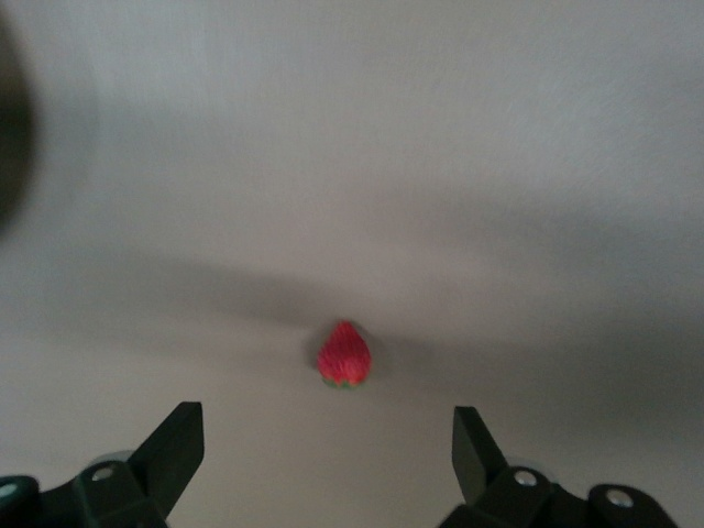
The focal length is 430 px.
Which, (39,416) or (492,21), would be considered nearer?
(492,21)

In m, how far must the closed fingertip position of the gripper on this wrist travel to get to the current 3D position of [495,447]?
0.067

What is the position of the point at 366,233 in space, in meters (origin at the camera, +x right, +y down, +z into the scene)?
(0.006, -0.020, 0.240)

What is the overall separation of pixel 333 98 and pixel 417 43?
49 mm

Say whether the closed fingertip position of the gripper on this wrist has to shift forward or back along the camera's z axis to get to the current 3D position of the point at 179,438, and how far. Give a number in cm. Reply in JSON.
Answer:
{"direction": "back", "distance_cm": 3.4}

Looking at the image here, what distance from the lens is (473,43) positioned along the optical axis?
0.209 meters

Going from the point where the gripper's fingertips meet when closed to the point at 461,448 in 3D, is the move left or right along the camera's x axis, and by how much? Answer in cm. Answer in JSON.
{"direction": "right", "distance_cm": 4.5}

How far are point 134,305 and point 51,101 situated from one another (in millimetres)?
120

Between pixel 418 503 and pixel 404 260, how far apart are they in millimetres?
179

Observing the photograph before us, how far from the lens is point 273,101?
22.1cm

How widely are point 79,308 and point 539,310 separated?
280 millimetres

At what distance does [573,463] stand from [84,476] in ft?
0.947

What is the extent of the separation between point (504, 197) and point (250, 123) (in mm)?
142

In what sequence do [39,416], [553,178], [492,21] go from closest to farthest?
[492,21], [553,178], [39,416]

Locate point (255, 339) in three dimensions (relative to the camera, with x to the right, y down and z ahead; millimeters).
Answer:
(-62, 44, 263)

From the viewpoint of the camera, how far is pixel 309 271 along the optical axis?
248 millimetres

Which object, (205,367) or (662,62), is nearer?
(662,62)

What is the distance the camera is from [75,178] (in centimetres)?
23.7

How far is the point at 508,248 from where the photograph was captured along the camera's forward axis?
0.240m

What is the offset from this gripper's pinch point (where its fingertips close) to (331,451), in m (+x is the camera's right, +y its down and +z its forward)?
(-0.006, 0.061, 0.123)

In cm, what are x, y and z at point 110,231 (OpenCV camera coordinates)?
(-14.2, -2.2, 24.6)

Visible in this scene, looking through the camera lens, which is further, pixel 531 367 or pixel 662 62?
pixel 531 367

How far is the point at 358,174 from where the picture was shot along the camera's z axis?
231mm

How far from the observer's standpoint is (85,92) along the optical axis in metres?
0.224

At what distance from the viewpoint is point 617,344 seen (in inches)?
10.04

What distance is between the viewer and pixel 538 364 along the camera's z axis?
26.1cm

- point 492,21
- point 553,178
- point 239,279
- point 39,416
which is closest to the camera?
point 492,21
